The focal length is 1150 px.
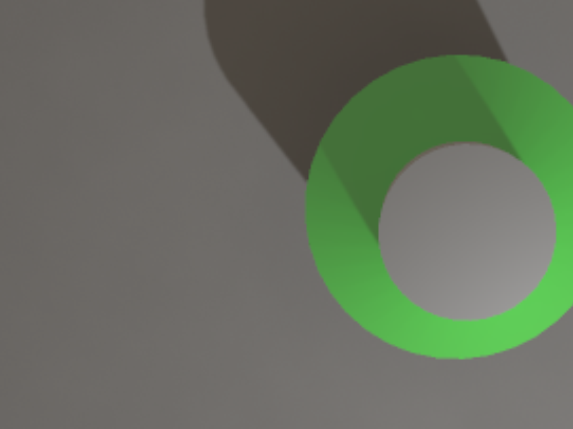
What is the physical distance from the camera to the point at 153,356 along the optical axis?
33.8 cm

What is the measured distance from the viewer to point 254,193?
1.084 ft

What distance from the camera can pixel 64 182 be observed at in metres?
0.34

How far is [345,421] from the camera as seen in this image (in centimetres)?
33.4

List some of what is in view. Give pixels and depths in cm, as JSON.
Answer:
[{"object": "bottle", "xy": [457, 206], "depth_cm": 19.3}]

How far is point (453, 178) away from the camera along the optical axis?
0.19m
